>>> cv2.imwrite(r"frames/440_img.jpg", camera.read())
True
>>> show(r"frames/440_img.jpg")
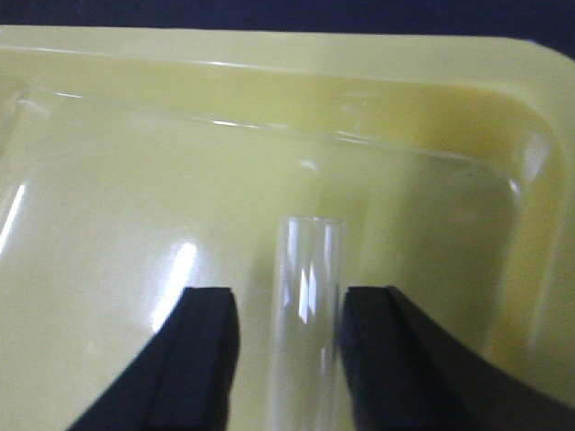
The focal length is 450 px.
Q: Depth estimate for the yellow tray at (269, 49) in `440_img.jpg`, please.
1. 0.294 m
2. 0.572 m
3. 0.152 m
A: 3
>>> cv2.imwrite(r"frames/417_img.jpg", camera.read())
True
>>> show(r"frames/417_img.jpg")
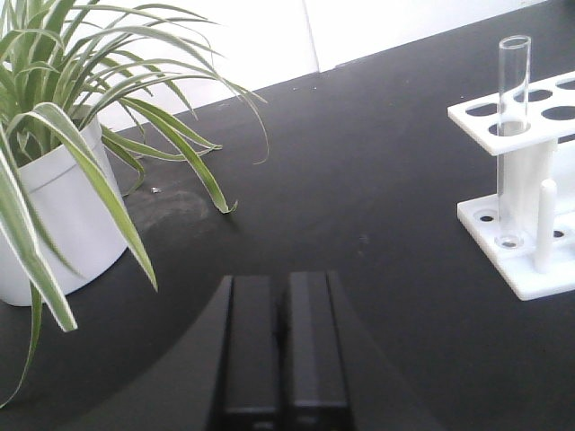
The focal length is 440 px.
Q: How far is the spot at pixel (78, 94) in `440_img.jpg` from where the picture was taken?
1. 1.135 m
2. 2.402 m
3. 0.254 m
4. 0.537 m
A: 3
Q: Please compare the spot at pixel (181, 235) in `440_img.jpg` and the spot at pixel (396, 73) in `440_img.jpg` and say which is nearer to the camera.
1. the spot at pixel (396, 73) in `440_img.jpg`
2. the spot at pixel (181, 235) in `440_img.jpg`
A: 1
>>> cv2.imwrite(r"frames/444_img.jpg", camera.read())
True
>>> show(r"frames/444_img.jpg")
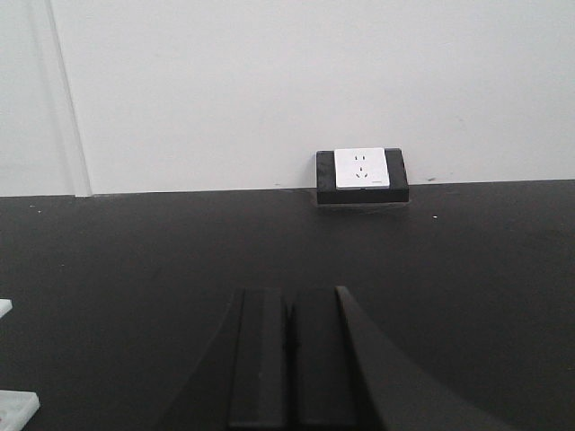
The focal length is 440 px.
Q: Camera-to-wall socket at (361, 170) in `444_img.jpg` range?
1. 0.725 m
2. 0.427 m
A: 1
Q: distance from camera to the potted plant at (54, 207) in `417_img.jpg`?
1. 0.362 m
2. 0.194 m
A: 1
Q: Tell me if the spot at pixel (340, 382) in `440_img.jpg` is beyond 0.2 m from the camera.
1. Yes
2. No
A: 2
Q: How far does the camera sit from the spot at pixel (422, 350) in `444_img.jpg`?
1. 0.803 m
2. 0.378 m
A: 2
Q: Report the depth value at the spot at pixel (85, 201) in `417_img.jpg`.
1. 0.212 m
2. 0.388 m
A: 2
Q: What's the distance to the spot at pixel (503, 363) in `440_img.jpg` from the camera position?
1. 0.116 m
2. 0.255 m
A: 1
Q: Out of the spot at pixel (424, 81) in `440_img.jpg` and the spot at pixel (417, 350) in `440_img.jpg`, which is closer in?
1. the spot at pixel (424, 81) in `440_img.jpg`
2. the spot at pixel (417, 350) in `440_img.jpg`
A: 2
